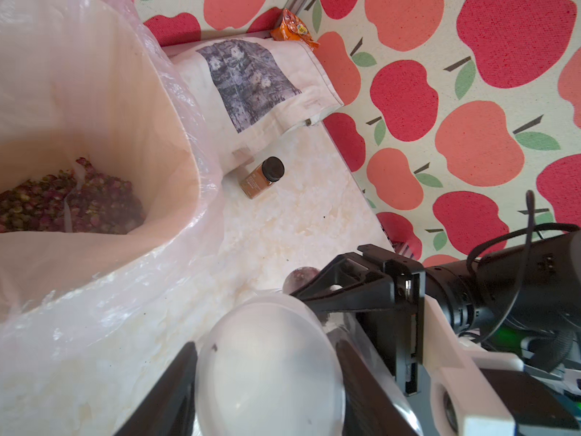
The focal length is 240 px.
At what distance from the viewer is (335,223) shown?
0.66 meters

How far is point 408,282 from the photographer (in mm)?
197

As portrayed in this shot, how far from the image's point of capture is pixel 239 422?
0.07m

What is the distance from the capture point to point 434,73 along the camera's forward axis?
0.57m

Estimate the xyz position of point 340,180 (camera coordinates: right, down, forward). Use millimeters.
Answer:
(139, -101, 714)

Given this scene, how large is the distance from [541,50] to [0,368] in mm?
770

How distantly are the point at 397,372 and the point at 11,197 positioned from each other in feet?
1.52

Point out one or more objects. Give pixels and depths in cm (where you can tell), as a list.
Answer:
- clear lid (268,374)
- bin (163,125): 20.0 cm

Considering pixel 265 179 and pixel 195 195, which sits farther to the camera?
pixel 265 179

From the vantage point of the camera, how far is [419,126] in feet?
2.10

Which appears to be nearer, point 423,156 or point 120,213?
point 120,213

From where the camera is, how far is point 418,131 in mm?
646

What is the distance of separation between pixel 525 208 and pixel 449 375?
0.63m

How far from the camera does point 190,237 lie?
0.19 metres

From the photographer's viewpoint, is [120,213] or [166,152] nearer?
[166,152]

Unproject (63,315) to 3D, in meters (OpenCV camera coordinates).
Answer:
(-0.138, 0.056, 0.135)

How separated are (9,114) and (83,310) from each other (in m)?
0.23

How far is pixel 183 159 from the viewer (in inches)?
7.82
